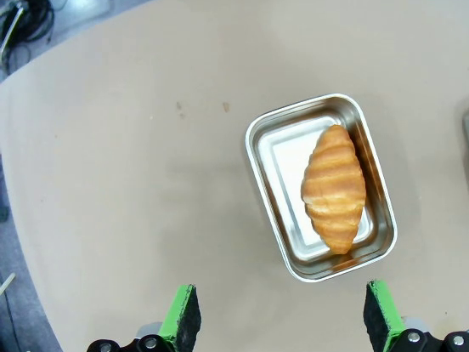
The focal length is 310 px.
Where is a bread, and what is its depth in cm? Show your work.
Location: (333, 184)
Endpoints: (318, 140), (350, 247)
Size in pixels = √((350 - 318)² + (247 - 140)²) = 112 px
Physical size ≈ 12.7 cm
Distance = focal length · physical size / size in pixels = 310 · 12.7 / 112 = 35.2 cm
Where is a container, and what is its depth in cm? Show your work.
Location: (282, 137)
Endpoints: (295, 104), (350, 270)
Size in pixels = √((350 - 295)² + (270 - 104)²) = 175 px
Physical size ≈ 19.1 cm
Distance = focal length · physical size / size in pixels = 310 · 19.1 / 175 = 33.8 cm
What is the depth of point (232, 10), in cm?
33.8
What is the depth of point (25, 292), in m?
1.20
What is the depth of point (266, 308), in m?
0.38
